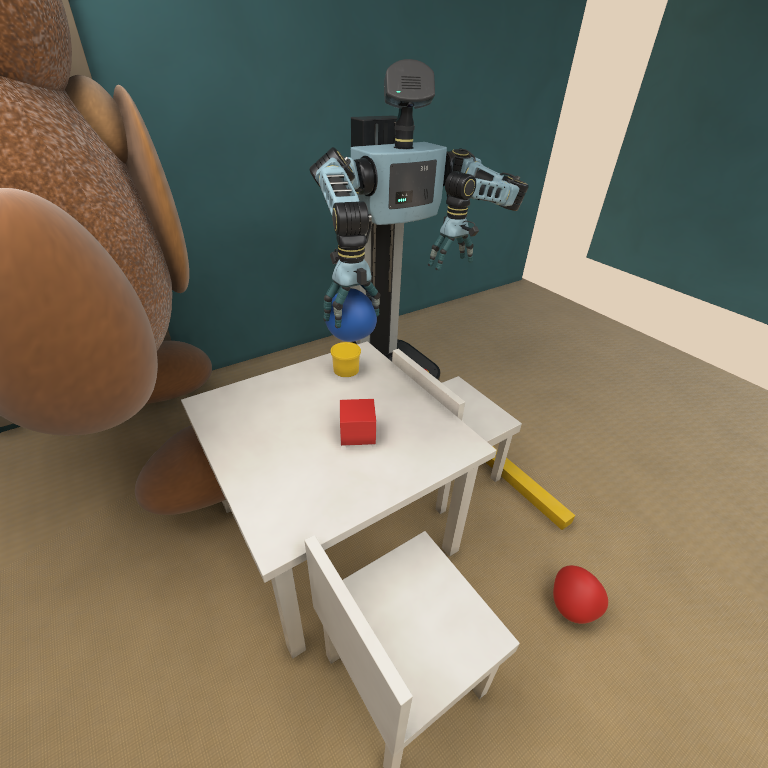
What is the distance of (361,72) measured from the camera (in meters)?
2.032

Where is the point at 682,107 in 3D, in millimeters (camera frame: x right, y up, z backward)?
(2115, 1959, -3070)

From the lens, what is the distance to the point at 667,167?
3.260 metres

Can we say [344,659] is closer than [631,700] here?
Yes

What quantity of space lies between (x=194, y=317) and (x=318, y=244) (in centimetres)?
75.6

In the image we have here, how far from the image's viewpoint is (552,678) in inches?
48.90

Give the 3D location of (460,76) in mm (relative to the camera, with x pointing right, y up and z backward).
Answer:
(410, 1649, -2323)

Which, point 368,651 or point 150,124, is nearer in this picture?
point 368,651

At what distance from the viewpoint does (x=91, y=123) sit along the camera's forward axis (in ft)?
3.535

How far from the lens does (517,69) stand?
2.500m

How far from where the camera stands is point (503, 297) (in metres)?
3.275

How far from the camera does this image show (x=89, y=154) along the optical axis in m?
1.002

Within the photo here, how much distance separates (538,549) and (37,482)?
1.973m

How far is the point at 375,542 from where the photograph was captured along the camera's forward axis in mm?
1575

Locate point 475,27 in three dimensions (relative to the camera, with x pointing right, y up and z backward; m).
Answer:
(0.471, 1.835, -2.230)

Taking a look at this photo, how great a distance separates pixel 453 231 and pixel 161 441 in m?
1.552

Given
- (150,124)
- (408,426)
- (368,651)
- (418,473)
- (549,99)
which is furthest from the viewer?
(549,99)

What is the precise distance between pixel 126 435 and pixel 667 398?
2722mm

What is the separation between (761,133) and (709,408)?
1.937m

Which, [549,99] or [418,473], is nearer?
[418,473]

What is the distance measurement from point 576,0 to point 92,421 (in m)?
3.253

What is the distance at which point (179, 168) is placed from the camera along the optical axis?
182.4 centimetres

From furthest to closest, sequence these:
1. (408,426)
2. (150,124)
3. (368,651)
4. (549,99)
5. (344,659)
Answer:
1. (549,99)
2. (150,124)
3. (408,426)
4. (344,659)
5. (368,651)
